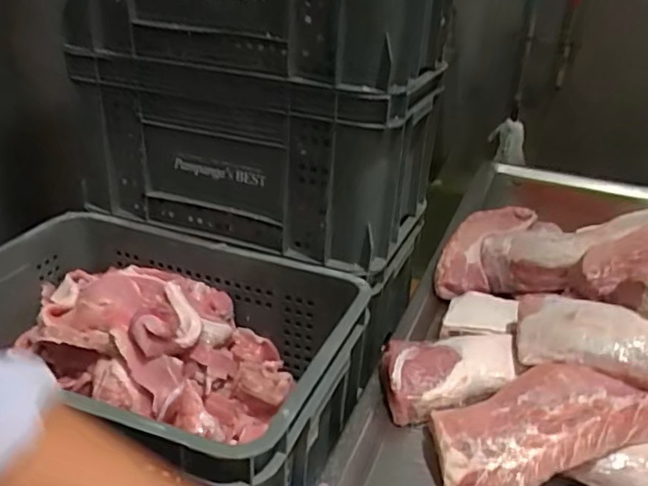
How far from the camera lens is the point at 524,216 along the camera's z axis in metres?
1.324

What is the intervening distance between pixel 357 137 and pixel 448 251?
0.464m

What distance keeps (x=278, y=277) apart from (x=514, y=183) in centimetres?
122.7

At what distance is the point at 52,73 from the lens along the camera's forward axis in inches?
34.41

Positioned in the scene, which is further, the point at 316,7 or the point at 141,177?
the point at 141,177

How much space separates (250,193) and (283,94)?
0.170 m

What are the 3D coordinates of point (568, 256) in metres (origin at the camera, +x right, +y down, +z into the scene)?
(0.429, 0.023, 1.030)

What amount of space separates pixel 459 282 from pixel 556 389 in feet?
1.156

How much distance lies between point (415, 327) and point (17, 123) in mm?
738

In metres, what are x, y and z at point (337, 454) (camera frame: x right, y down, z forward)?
(0.016, 0.249, 0.691)

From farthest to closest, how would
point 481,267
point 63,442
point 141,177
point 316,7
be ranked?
1. point 481,267
2. point 141,177
3. point 316,7
4. point 63,442

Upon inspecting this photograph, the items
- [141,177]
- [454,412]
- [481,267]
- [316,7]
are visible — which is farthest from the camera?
[481,267]

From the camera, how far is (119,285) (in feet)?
2.614

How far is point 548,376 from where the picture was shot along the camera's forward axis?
76.4 centimetres

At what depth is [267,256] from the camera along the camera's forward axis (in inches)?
33.44

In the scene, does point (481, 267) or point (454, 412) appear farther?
point (481, 267)

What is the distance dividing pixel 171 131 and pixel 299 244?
242 millimetres

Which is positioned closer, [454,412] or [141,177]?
[454,412]

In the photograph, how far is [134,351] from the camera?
0.704m

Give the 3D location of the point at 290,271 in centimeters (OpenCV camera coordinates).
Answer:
(-4.7, 4.0, 82.9)

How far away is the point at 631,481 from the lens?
703 millimetres

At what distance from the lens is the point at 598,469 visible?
71.1cm

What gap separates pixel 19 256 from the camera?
881 millimetres
